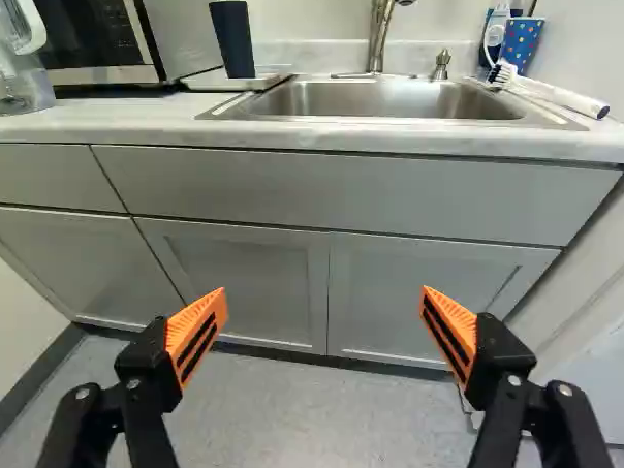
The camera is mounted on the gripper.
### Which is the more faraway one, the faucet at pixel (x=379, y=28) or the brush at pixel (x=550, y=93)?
Probably the faucet.

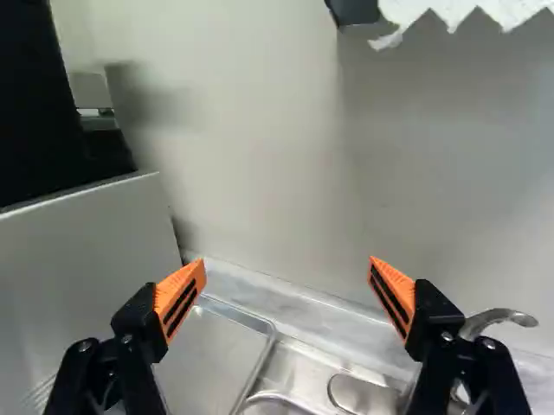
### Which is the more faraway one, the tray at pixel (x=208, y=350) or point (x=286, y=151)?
Probably the tray at pixel (x=208, y=350).

